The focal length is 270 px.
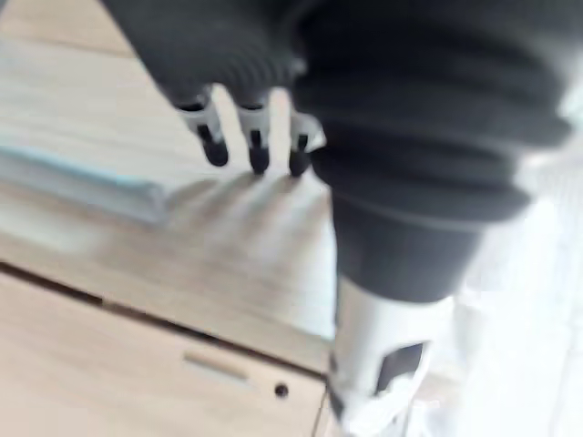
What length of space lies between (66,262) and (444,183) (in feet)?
0.41

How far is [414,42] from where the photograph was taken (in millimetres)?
37

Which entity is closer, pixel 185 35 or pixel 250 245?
pixel 185 35

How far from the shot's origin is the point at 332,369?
82 mm

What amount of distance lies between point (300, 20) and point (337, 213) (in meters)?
0.03

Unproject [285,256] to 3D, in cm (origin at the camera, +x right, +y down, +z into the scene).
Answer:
(-0.6, 1.5, 13.2)

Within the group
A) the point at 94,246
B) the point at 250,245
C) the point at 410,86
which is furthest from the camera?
the point at 250,245

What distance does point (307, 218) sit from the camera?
0.465 ft

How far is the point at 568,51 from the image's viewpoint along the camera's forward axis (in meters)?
0.04

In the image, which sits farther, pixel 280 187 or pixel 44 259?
pixel 280 187

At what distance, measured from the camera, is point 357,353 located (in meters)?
0.07

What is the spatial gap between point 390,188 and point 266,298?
0.09 meters

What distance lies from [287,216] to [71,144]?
0.344 feet

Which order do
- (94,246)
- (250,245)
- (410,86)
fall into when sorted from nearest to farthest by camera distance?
(410,86) → (94,246) → (250,245)

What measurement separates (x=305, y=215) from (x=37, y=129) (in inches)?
5.38

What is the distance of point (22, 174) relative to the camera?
111 mm

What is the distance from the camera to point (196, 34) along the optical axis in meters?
0.05

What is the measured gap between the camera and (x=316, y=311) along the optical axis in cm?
11.6

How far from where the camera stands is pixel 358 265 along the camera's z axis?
52 millimetres

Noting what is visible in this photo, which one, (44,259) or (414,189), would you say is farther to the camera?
(44,259)

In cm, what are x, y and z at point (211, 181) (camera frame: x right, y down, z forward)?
(-4.9, -2.4, 15.6)

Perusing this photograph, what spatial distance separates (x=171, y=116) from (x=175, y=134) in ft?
0.04

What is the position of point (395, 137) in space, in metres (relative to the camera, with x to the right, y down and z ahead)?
(0.015, -0.013, 0.041)
